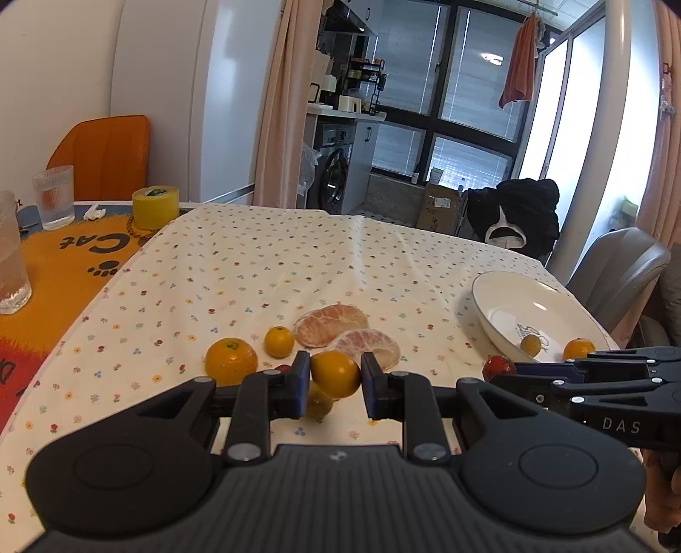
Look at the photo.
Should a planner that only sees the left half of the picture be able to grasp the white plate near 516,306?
No.
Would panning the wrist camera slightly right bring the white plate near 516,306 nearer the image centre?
Yes.
